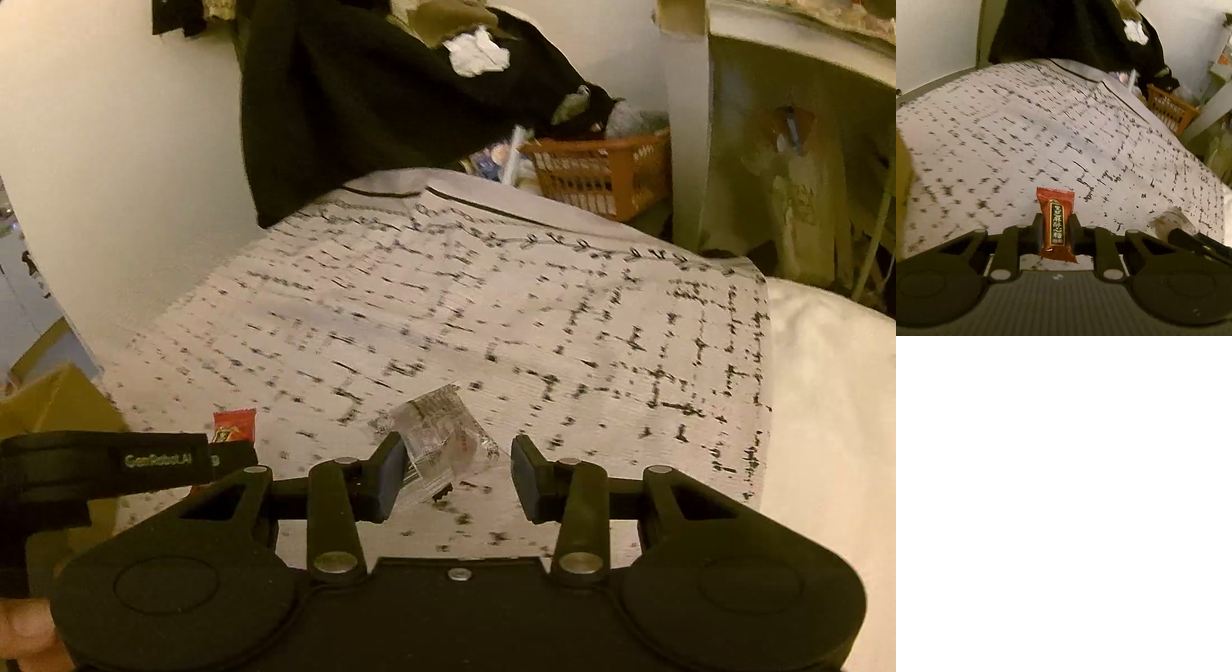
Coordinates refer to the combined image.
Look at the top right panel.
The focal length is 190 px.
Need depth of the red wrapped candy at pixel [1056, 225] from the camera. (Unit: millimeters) I'd say 136 mm.
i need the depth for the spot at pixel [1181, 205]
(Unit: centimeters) That's 25.0 cm.
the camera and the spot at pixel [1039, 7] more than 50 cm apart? No
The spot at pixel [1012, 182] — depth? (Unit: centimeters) Around 21.9 cm.
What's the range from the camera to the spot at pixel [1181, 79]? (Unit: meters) 0.628 m from the camera.
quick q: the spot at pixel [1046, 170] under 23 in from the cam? Yes
